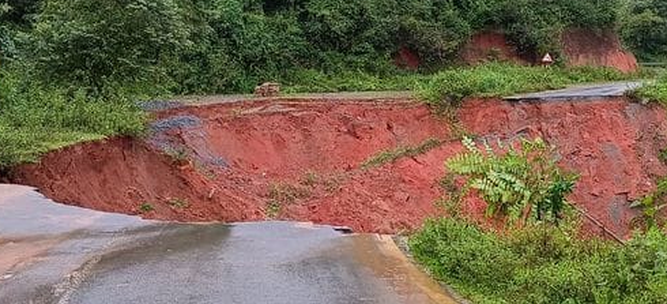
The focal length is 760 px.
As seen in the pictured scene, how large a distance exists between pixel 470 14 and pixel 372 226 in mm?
26076

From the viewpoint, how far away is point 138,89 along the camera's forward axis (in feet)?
71.5

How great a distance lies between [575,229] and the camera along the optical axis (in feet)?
30.2

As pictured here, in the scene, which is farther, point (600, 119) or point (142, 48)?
point (600, 119)

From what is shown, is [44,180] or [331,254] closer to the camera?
[331,254]

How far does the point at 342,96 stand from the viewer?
29.4m

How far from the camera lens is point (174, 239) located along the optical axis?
9753 mm

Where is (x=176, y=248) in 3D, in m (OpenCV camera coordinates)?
(-1.90, 1.17, 9.11)

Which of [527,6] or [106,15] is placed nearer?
[106,15]

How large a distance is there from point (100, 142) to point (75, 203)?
292 cm

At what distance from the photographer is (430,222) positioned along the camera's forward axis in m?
9.71

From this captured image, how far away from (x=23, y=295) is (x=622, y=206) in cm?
2150

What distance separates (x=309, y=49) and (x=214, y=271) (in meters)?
29.1

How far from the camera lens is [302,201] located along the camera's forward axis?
20342 millimetres

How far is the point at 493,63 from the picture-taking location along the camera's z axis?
3999cm

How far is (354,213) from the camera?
19.7m

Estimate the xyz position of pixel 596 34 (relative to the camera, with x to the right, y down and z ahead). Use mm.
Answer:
(16040, -7127, 46302)

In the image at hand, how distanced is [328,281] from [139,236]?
10.6ft

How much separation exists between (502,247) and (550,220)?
1077 millimetres

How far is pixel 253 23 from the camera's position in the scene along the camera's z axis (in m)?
35.7

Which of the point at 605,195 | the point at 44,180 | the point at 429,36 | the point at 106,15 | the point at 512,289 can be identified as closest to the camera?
the point at 512,289

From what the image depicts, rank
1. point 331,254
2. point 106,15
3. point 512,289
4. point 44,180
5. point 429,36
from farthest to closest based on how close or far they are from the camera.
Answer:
point 429,36
point 106,15
point 44,180
point 331,254
point 512,289

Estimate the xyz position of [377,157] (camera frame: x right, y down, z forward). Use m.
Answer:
(1.37, 0.17, 23.47)
